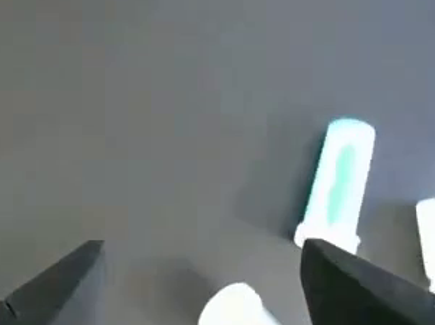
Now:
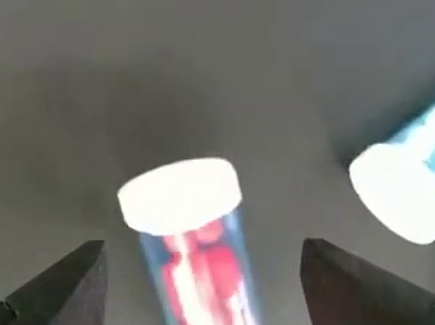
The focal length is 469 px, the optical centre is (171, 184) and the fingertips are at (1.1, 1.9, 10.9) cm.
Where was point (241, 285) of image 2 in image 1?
out of view
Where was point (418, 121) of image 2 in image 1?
[310, 192]
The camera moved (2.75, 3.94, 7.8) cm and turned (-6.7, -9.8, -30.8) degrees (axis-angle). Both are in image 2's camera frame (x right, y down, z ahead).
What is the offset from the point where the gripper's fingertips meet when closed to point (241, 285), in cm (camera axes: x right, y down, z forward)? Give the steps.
Match in image 1: out of view, so can't triangulate
Depth ≈ 11.1 cm
Right of the camera = (x - centre x) × depth / focal length = (241 - 171) × 11.1 / 469 = 1.7 cm
Down from the camera = (y - centre y) × depth / focal length = (285 - 184) × 11.1 / 469 = 2.4 cm
From the fingertips = (right, down, depth) - fingertips = (1.7, 2.4, 11.1) - (1.1, 1.9, 10.9) = (0.6, 0.5, 0.2) cm
Between the fingers? yes
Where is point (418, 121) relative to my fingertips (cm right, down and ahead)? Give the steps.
Match in image 1: (310, 192)
Lens distortion: small
Corrected for the turn = (310, 192) rotated by (6.7, 9.8, 30.8) degrees = (387, 235)
Shift in y = 235 - 121 = 114 px
Pixels from centre = 235 - 184 = 51 px
Depth = (focal length × move down - pixels from centre × move ahead) / shift = (469 × 3.94 - 51 × 7.8) / 114 = (1847.86 - 397.8) / 114 = 1450.06 / 114 = 12.7 cm
Right of the camera = (x - centre x) × depth / focal length = (418 - 171) × 12.7 / 469 = 6.7 cm
Down from the camera = (y - centre y) × depth / focal length = (121 - 184) × 12.7 / 469 = -1.7 cm
From the fingertips = (right, down, depth) - fingertips = (6.7, -1.7, 12.7) - (1.1, 1.9, 10.9) = (5.6, -3.6, 1.8) cm
Between the fingers? no
